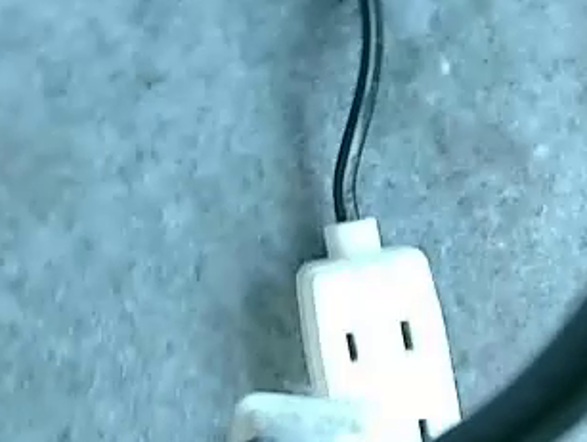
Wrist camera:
### Tell me the distance from the camera to the spot at 121,163. (in inches) Just the number.
7.5

### depth from camera for the carpet at 25,221
(in inches) Just the number.
7.4

### Camera distance of the spot at 12,395? (in inches) Just the number.
7.5

### Tell me how far into the scene the lone socket at 377,339 sits, measured from the camera. (in inches) Just the number.
7.1

